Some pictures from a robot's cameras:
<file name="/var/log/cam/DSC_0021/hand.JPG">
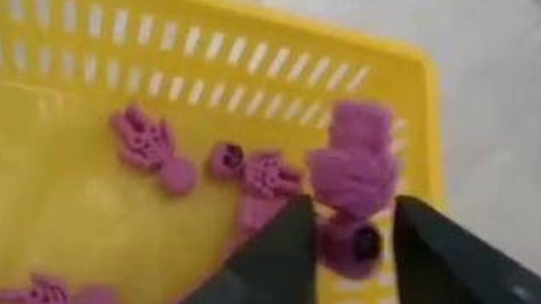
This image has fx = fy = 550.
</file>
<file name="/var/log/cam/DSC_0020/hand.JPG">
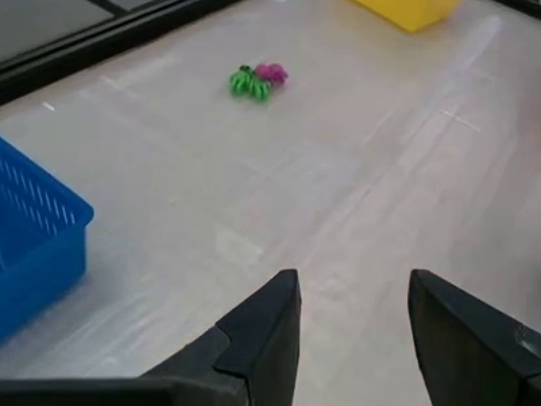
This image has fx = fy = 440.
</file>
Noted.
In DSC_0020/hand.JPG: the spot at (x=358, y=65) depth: 46.9 cm
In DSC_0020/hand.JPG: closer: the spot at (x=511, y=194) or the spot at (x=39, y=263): the spot at (x=39, y=263)
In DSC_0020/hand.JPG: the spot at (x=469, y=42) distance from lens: 52.5 cm
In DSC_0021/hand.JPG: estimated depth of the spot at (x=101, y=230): 18.3 cm
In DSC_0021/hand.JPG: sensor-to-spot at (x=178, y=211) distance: 19.3 cm
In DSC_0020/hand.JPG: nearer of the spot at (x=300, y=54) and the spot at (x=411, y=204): the spot at (x=411, y=204)
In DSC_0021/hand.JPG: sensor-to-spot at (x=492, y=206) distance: 23.4 cm
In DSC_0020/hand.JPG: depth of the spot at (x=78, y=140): 37.2 cm
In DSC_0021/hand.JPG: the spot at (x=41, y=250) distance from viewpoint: 17.6 cm
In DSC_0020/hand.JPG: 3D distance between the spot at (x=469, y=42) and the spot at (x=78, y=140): 45.5 cm
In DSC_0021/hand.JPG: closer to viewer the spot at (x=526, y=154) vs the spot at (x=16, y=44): the spot at (x=16, y=44)
